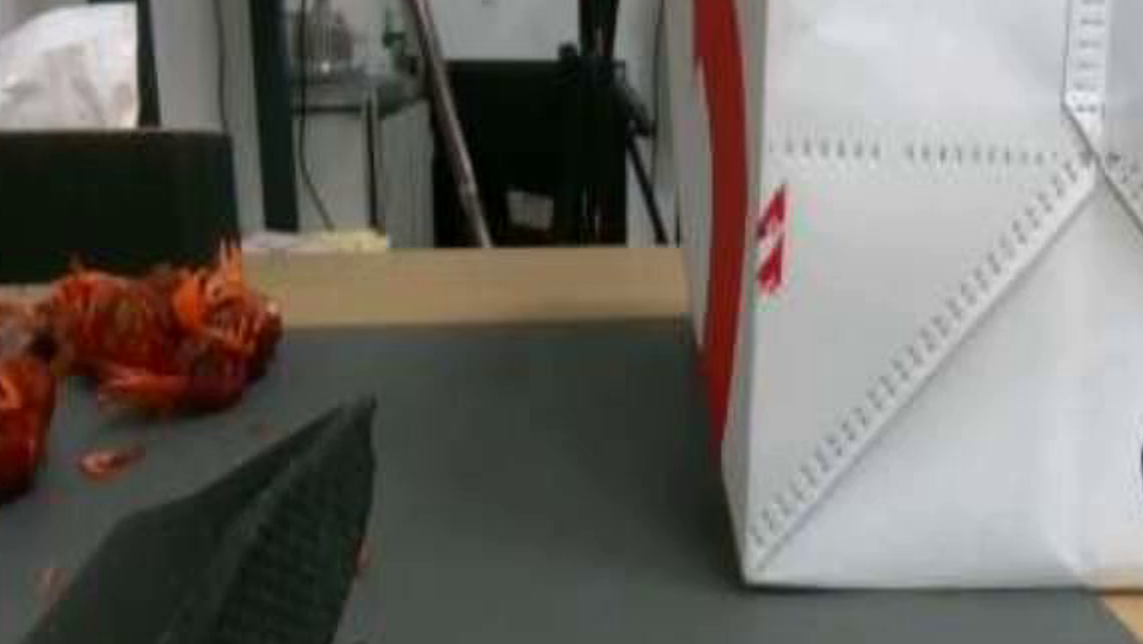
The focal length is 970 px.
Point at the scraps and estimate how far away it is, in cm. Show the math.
Location: (156, 323)
Opposite edges: (56, 353), (280, 324)
Apparent span = √((280 - 56)² + (353 - 324)²) = 226 px
Real span ≈ 10.3 cm
Distance from the camera = focal length × real span / apparent span = 970 × 10.3 / 226 = 44.2 cm
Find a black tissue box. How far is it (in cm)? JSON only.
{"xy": [14, 195], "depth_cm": 64.4}
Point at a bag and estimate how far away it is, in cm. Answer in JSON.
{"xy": [1116, 75], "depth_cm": 25.6}
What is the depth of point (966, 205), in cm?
26.0
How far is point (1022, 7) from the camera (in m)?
0.252
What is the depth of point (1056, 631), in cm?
26.0
